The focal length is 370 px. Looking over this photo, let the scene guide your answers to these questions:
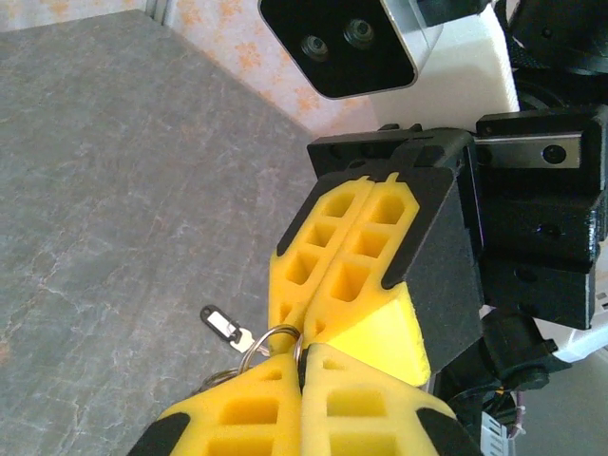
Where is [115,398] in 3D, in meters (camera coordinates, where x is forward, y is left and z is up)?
(0.317, 0.157, -0.145)

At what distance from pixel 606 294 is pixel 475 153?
35.8 centimetres

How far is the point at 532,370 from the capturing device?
1.311 feet

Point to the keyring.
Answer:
[273,339]

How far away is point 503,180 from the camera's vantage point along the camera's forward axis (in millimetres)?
124

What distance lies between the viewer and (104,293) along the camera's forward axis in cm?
36.4

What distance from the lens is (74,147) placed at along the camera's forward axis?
0.449m

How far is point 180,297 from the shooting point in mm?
398

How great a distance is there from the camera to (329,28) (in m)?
0.107

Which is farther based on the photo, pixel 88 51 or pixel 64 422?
pixel 88 51

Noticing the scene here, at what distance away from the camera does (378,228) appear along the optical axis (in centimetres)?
10.5

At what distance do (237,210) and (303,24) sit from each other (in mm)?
410

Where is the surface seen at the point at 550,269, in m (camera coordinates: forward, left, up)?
(0.116, -0.079, -0.013)

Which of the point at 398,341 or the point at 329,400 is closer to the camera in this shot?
the point at 329,400

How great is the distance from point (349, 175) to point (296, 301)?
0.159 feet

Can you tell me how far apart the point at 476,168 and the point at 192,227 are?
38.9cm

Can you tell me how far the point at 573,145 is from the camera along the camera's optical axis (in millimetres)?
104

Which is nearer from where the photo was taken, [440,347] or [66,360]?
[440,347]
